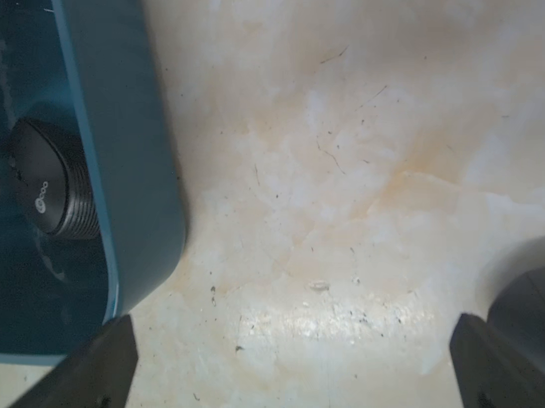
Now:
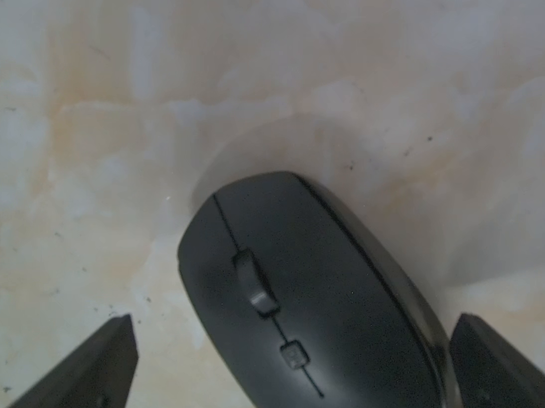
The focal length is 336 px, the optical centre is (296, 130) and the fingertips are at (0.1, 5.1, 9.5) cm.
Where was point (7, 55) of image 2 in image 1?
[382, 131]
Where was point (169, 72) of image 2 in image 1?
[497, 174]
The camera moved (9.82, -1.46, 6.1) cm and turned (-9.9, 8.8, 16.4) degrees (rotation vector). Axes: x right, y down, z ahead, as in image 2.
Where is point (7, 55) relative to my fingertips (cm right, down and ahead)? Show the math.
Same point in image 1: (382, 131)
Lens distortion: small
Without the rotation = (382, 131) rotated by (9.9, -8.8, -16.4) degrees = (319, 57)
Disparity in x = 319 - 7 = 312 px
Pixels from centre = 319 - 296 = 23 px
Depth = (focal length × move right - pixels from centre × move ahead) / disparity = (336 × 9.82 - 23 × 6.1) / 312 = (3299.52 - 140.3) / 312 = 3159.22 / 312 = 10.1 cm
Right of the camera ≈ -8.7 cm
Down from the camera ≈ -2.1 cm
From the fingertips = (right, down, depth) - fingertips = (-8.7, -2.1, 10.1) - (0.1, 5.1, 9.5) = (-8.8, -7.2, 0.6) cm
Between the fingers? no
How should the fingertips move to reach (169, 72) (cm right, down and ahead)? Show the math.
Same point in image 1: (497, 174)
Lens distortion: small
Without the rotation = (497, 174) rotated by (9.9, -8.8, -16.4) degrees = (430, 68)
Disparity in x = 430 - 169 = 261 px
Pixels from centre = 430 - 296 = 134 px
Depth = (focal length × move right - pixels from centre × move ahead) / disparity = (336 × 9.82 - 134 × 6.1) / 261 = (3299.52 - 817.4) / 261 = 2482.12 / 261 = 9.5 cm
Right of the camera = (x - centre x) × depth / focal length = (169 - 296) × 9.5 / 336 = -3.6 cm
Down from the camera = (y - centre y) × depth / focal length = (72 - 130) × 9.5 / 336 = -1.6 cm
From the fingertips = (right, down, depth) - fingertips = (-3.6, -1.6, 9.5) - (0.1, 5.1, 9.5) = (-3.7, -6.7, 0.0) cm
Between the fingers? no
